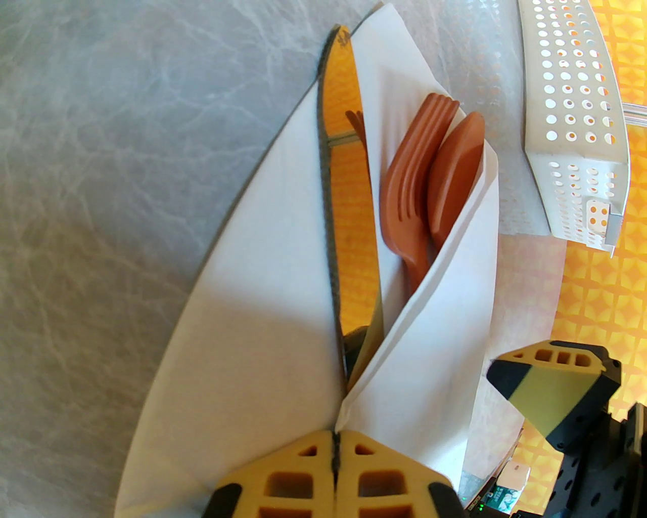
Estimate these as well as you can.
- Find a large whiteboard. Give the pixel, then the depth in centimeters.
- I can't tell, because I don't see any large whiteboard.
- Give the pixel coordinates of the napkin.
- (252,328)
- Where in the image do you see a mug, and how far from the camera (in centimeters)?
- This photo doesn't show any mug.
